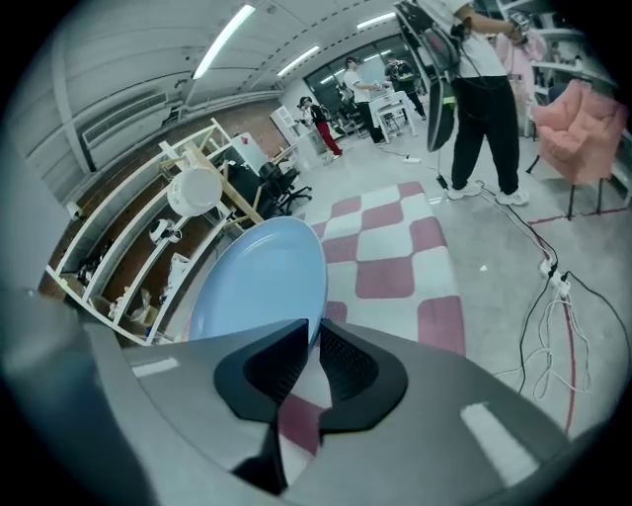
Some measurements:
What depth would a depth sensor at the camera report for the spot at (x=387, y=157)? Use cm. 188.3
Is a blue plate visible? yep
